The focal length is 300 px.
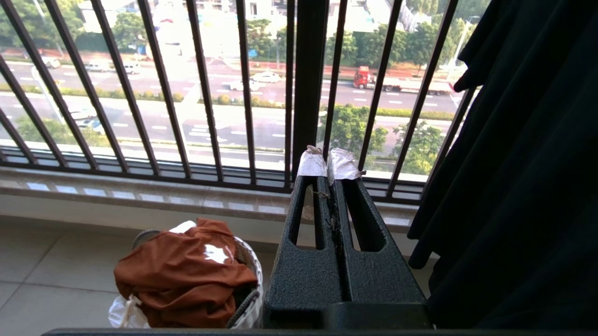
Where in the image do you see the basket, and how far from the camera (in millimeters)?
(250, 290), 813 millimeters

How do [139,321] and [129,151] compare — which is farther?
[129,151]

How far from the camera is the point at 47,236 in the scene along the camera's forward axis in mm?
1311

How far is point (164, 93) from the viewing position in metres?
0.94

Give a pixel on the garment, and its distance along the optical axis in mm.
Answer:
(182, 270), 752 mm

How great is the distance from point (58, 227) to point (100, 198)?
386 mm

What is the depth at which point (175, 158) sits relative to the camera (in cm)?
117.1

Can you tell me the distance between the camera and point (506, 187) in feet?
1.42

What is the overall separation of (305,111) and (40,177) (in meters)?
1.11

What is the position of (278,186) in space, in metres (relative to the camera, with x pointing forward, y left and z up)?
(1.146, 0.090, -0.066)

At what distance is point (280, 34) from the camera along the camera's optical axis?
0.81 meters

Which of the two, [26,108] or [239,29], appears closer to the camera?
[239,29]

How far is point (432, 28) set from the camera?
29.71 inches

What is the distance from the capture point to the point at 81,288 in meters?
1.16

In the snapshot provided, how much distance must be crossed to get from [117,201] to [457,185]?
3.808 feet

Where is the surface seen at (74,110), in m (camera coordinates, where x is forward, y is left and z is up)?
(1.042, 0.787, 0.200)

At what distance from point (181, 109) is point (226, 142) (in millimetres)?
185

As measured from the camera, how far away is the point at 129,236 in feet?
4.31
